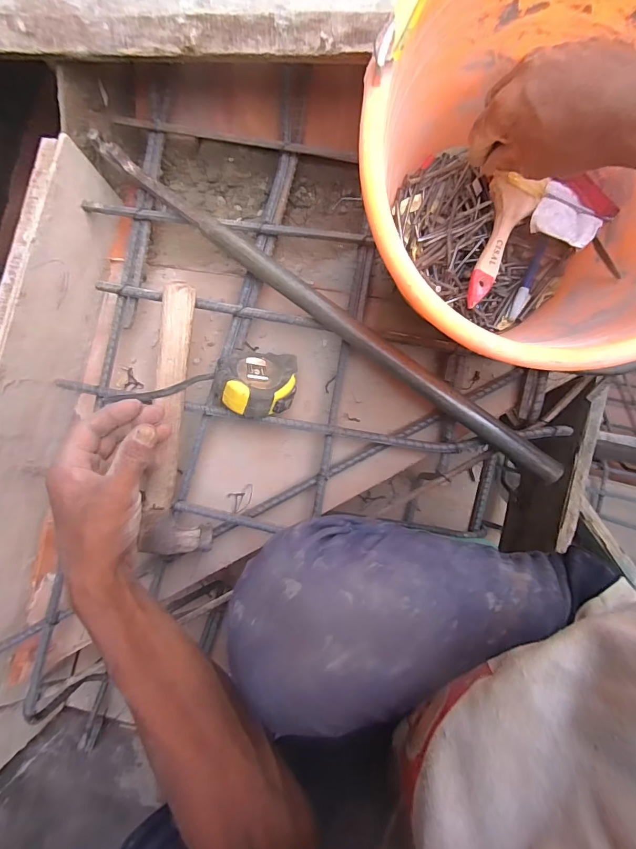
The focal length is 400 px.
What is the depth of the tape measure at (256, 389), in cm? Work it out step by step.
Opposite edges: (214, 384), (297, 384)
Physical size across the view ≈ 9.6 cm
Size in the image = 297 - 214 = 83 px
Distance from the camera = focal length · physical size / size in the image = 400 · 9.6 / 83 = 46.3 cm
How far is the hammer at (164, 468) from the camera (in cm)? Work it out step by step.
Opposite edges: (194, 288), (168, 556)
Physical size across the view ≈ 29.9 cm
Size in the image = √((194 - 168)² + (556 - 288)²) = 269 px
Distance from the camera = focal length · physical size / size in the image = 400 · 29.9 / 269 = 44.5 cm
